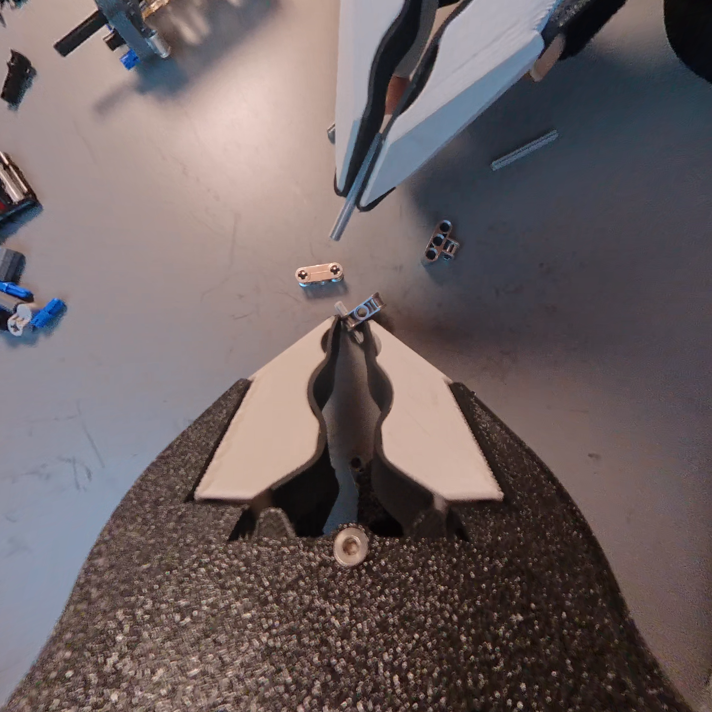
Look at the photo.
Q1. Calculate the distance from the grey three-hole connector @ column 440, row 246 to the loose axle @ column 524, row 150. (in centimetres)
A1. 7.2 cm.

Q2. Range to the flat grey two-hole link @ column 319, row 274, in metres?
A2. 0.150 m.

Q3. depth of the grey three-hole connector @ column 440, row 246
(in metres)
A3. 0.151 m.

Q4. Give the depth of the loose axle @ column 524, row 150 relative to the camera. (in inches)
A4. 6.3 in.

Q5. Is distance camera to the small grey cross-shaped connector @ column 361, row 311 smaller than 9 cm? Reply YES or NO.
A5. NO.

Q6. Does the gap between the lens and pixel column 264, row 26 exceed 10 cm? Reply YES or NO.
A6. YES.

